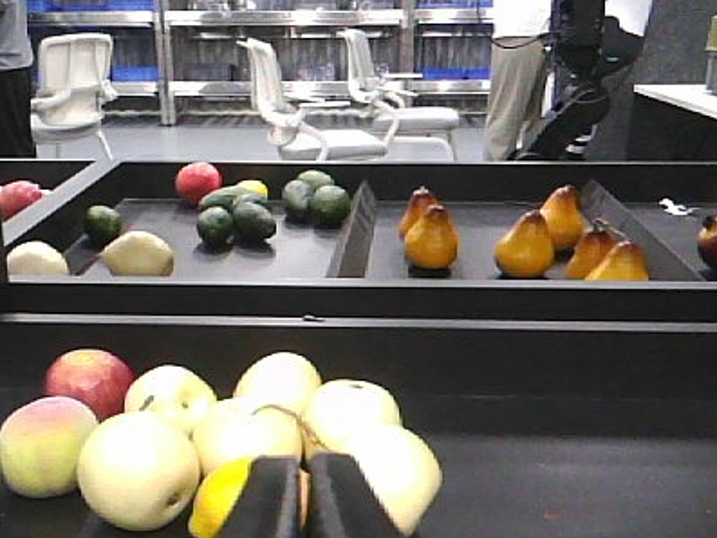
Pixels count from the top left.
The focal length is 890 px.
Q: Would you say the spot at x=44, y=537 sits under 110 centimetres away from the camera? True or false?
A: true
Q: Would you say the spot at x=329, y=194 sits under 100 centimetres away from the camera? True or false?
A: false
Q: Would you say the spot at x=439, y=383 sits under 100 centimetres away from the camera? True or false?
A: true
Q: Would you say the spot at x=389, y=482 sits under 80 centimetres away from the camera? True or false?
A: true
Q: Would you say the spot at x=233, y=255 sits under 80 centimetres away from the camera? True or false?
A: false
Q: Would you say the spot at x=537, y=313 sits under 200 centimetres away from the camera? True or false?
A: true
